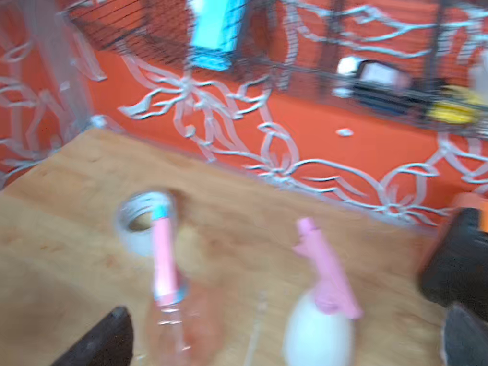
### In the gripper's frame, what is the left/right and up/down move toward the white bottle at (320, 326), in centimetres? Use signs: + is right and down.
[3.0, 22.4]

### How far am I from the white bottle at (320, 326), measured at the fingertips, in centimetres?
27.5

